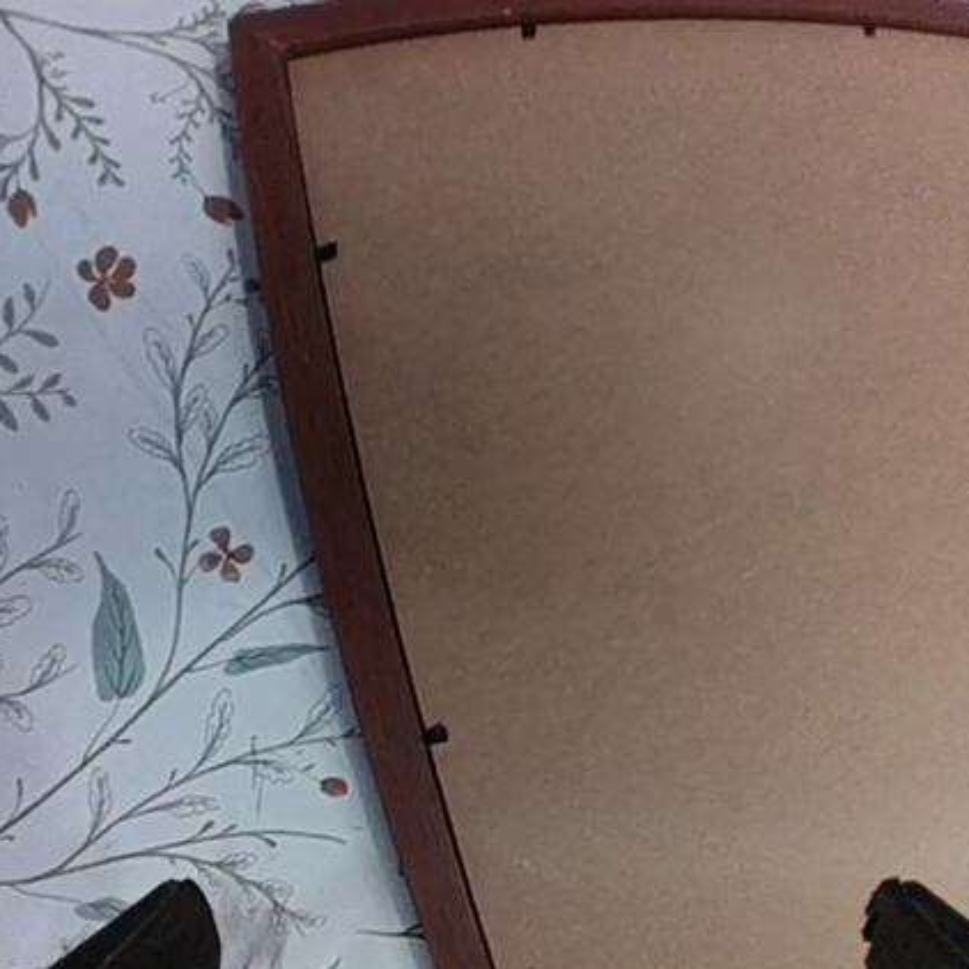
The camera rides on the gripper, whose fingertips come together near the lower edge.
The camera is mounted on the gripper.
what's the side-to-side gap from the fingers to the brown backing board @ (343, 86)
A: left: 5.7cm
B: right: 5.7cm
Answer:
A
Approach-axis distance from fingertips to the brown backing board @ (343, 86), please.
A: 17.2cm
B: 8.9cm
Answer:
A
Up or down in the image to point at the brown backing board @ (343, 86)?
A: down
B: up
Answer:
B
